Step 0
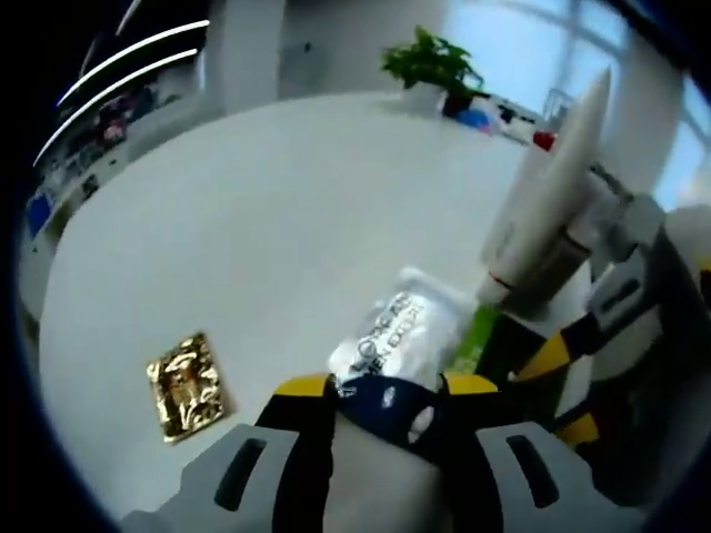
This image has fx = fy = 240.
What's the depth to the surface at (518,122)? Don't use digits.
eight hundred thirty-eight millimetres
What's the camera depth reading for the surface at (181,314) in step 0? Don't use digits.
one hundred thirty-four millimetres
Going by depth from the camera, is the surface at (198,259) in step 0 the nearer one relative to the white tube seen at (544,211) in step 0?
no
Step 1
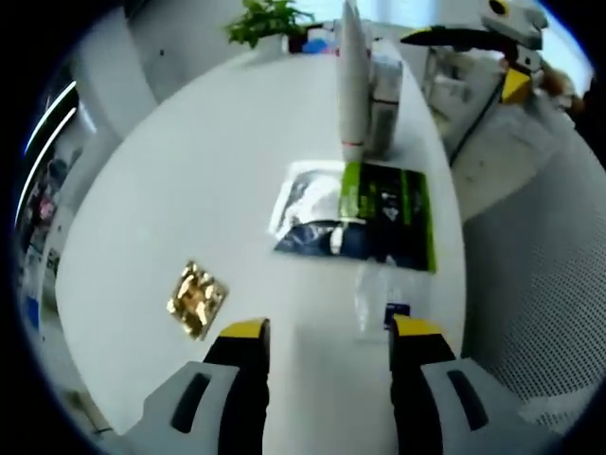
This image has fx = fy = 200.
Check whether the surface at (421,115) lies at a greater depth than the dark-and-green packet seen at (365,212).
yes
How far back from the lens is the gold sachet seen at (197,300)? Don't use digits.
one hundred sixty millimetres
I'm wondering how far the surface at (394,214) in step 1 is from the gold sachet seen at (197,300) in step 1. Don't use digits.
two hundred ten millimetres
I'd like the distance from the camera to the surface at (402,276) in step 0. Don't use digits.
one hundred eighty-three millimetres
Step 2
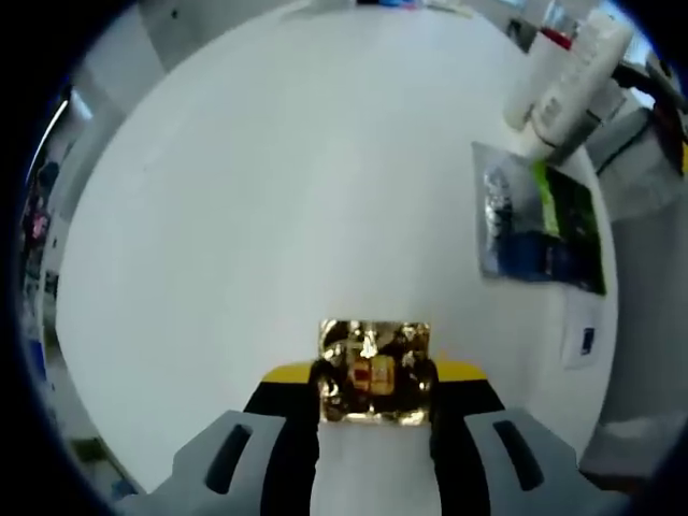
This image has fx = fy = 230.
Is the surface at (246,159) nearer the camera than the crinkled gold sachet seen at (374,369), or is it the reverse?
the crinkled gold sachet seen at (374,369)
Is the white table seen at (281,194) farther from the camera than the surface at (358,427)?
yes
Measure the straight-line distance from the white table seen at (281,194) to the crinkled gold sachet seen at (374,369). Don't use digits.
one hundred thirty-four millimetres
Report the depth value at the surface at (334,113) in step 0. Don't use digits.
five hundred sixty-five millimetres
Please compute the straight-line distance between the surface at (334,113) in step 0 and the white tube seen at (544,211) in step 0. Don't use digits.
six hundred seventy-one millimetres
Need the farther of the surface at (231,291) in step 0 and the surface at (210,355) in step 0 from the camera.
the surface at (231,291) in step 0
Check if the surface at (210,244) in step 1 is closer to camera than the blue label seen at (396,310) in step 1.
no
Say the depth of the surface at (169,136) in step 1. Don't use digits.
three hundred forty-seven millimetres
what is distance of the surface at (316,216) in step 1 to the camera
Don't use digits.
one hundred ninety-two millimetres
